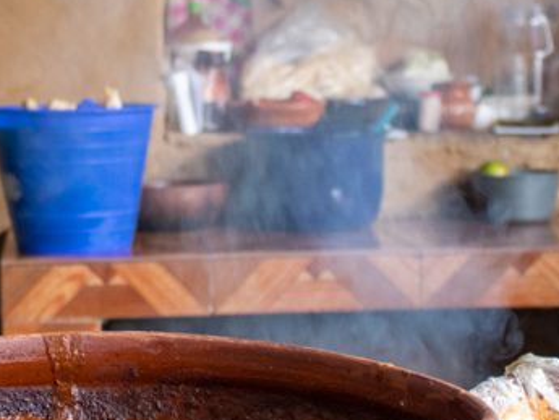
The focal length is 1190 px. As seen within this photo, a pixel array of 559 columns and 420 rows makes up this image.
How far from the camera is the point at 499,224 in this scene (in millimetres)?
4093

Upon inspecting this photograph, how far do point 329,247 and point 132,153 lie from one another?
2.12 ft

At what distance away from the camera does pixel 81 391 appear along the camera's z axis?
1290 millimetres

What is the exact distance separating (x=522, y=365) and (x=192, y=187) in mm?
2348

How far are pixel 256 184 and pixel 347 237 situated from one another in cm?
42

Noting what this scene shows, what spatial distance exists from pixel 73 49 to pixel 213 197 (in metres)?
0.74

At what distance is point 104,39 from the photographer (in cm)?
411

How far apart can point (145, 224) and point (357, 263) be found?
800 millimetres

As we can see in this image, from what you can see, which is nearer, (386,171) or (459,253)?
(459,253)

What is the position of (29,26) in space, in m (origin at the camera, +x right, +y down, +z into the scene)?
(-0.86, -0.63, 4.07)

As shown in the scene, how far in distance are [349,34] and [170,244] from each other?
1.43m

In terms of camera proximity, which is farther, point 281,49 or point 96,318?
point 281,49

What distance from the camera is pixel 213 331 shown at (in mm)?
3865

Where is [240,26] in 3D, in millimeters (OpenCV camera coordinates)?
(-158, -743, 4820)

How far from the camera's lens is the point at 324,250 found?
3486 millimetres

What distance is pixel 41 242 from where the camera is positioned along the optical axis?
3.46 m

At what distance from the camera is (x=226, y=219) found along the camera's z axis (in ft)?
13.4

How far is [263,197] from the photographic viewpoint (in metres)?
3.98

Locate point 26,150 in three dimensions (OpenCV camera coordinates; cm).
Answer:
(-73, -17, 340)

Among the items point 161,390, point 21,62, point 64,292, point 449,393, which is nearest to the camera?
point 449,393

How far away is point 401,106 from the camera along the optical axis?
179 inches

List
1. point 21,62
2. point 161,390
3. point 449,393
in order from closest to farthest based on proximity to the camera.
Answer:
1. point 449,393
2. point 161,390
3. point 21,62
